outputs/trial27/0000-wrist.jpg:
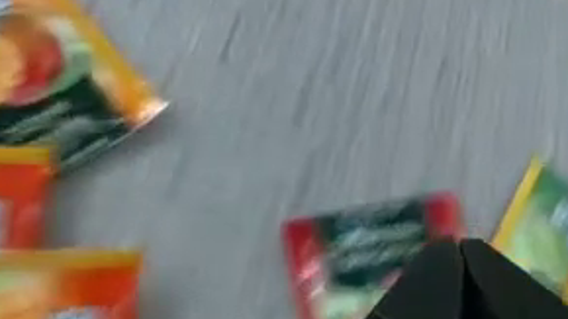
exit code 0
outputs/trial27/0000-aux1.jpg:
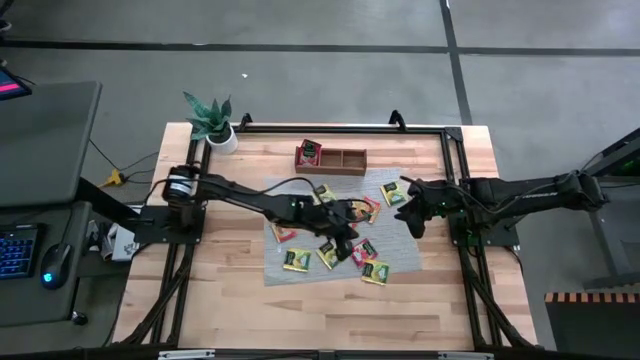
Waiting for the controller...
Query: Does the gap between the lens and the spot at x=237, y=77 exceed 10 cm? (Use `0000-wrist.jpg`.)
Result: Yes.
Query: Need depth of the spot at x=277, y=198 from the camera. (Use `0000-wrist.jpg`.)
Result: 22.0 cm.
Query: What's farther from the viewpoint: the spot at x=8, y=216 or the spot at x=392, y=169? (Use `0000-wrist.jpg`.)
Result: The spot at x=392, y=169.
